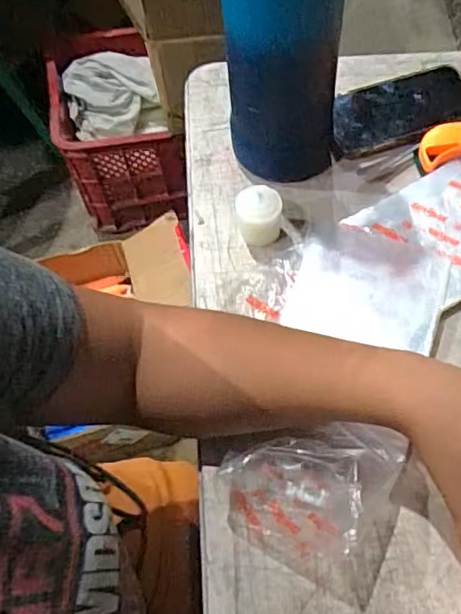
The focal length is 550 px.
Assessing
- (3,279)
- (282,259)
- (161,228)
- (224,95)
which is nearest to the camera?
(3,279)

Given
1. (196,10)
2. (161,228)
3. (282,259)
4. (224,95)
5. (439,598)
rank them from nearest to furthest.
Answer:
(439,598) < (282,259) < (224,95) < (196,10) < (161,228)

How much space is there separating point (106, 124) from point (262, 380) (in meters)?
1.04

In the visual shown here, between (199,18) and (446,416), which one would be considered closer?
(446,416)

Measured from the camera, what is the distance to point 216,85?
1.886ft

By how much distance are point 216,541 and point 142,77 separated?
1.12m

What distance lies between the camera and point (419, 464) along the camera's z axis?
0.37 metres

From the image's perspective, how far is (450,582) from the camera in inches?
13.23

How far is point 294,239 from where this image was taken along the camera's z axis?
1.554ft

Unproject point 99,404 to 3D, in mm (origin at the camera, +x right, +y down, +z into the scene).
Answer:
(-84, 64, 380)

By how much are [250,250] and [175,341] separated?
0.14 meters

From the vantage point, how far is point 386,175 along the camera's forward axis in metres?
0.50

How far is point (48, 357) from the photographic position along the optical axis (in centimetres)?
31.3

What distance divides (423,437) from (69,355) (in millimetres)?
208

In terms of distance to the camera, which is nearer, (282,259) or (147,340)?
(147,340)

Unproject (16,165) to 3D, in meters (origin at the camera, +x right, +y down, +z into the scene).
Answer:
(-0.527, -0.358, 1.460)

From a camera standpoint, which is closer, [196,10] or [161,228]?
[196,10]

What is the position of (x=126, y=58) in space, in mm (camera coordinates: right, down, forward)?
(-224, -553, 1254)

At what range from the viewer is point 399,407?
314 mm

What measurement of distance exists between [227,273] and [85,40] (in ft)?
3.40

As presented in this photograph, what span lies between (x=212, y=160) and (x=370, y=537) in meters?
0.35

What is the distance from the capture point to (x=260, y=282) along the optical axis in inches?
17.85

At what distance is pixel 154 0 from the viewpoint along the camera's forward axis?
89.2 centimetres
